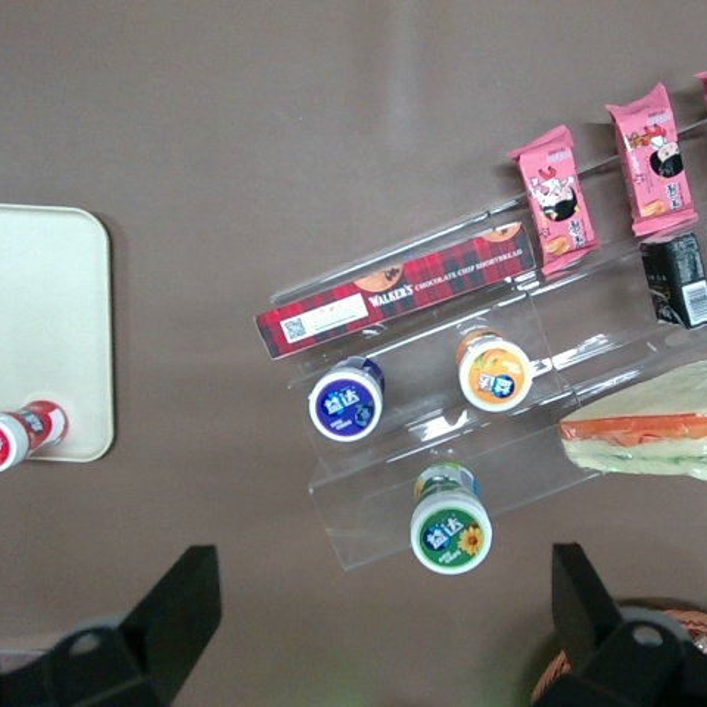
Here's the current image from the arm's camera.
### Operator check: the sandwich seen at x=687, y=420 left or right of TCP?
Right

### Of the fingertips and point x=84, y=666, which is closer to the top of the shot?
The fingertips

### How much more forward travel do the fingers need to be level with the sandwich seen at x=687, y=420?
0.219 m

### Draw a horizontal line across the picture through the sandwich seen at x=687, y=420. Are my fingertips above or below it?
Below

